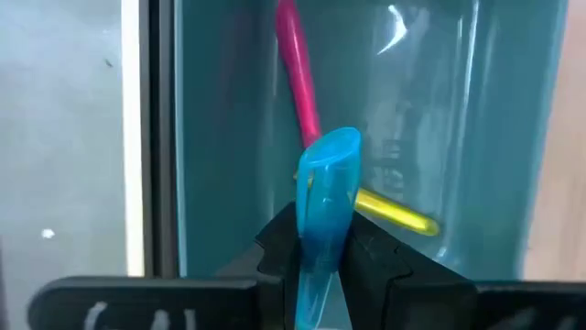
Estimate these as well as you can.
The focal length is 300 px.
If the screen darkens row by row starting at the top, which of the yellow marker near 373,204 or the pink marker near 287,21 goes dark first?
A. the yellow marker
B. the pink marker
B.
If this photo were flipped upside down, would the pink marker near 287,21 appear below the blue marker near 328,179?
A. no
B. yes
B.
